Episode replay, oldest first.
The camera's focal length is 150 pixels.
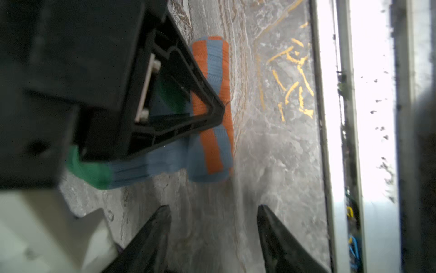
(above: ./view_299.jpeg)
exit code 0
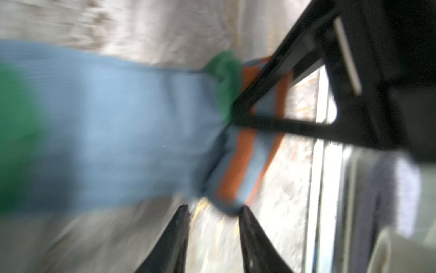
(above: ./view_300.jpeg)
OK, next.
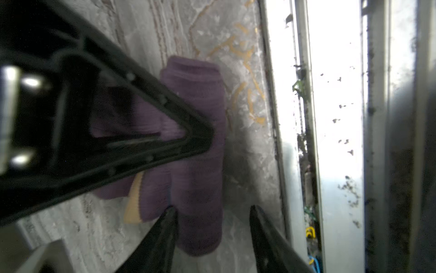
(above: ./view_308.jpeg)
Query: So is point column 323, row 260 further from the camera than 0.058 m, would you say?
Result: Yes.
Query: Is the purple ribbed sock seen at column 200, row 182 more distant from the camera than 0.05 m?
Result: Yes.
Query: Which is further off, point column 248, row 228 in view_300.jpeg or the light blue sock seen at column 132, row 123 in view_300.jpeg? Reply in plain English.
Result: Of point column 248, row 228 in view_300.jpeg and the light blue sock seen at column 132, row 123 in view_300.jpeg, the one with the larger depth is the light blue sock seen at column 132, row 123 in view_300.jpeg.
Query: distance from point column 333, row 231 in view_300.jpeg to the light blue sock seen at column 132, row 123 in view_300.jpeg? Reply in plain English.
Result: The distance from point column 333, row 231 in view_300.jpeg to the light blue sock seen at column 132, row 123 in view_300.jpeg is 0.234 m.
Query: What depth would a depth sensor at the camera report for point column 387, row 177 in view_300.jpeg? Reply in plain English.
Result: Looking through the camera, point column 387, row 177 in view_300.jpeg is about 0.148 m away.
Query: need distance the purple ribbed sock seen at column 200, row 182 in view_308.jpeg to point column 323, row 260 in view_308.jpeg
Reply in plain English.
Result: distance from the purple ribbed sock seen at column 200, row 182 in view_308.jpeg to point column 323, row 260 in view_308.jpeg is roughly 0.094 m
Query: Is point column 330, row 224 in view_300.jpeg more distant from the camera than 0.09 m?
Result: Yes.
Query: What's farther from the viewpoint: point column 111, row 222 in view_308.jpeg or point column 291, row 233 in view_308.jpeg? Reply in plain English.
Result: Between point column 111, row 222 in view_308.jpeg and point column 291, row 233 in view_308.jpeg, the greater distance from the camera belongs to point column 111, row 222 in view_308.jpeg.
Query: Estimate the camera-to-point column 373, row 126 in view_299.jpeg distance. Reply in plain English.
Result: Point column 373, row 126 in view_299.jpeg appears at a camera distance of 0.103 m.
